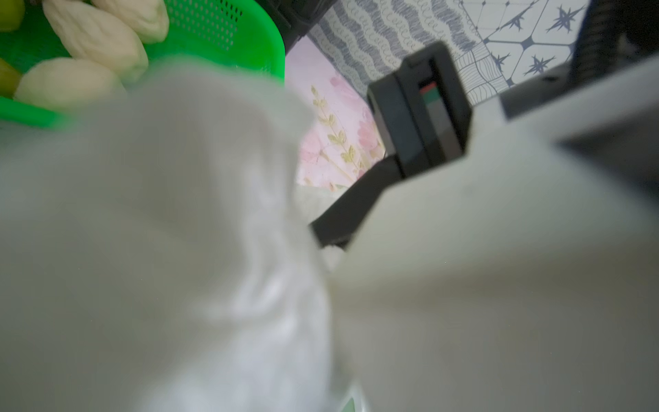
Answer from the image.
the green basket at (227, 32) depth along approach from the gripper tips = 15.4 inches
Vertical direction from the tool axis to the green basket at (227, 32) in wrist view = Up
the green basket at (227, 32) lateral offset from jaws = Left 6.2 inches
